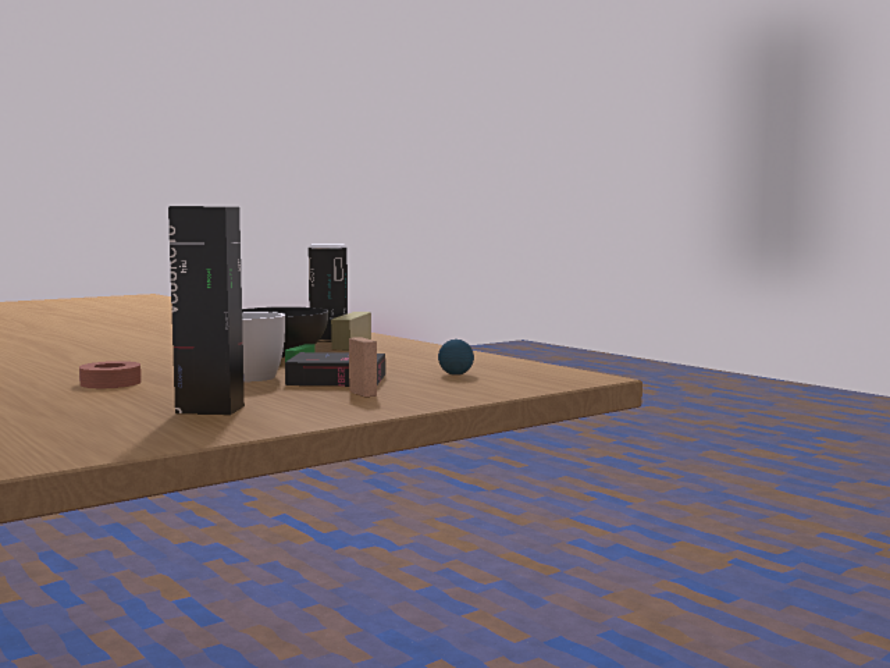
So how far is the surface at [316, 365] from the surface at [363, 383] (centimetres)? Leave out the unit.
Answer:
8.1
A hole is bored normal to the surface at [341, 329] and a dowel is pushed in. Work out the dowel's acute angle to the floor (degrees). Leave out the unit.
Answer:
0
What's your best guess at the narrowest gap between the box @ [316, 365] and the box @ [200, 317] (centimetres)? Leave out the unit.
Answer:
11.2
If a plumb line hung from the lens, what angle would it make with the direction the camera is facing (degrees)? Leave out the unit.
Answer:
83
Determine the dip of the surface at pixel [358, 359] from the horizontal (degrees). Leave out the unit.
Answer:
90
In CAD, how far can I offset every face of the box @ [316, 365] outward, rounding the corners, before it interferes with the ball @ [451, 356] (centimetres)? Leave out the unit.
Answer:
5.8
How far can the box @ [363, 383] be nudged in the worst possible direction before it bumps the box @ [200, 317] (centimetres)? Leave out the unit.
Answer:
11.6
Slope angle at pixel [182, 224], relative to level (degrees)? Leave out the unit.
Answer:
90
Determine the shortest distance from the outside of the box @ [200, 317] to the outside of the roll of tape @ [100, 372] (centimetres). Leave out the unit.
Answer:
13.2
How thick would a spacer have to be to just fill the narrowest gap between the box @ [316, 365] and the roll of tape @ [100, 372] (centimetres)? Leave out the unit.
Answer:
15.5
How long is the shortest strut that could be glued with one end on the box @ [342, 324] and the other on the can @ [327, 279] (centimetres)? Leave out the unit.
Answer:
0.6
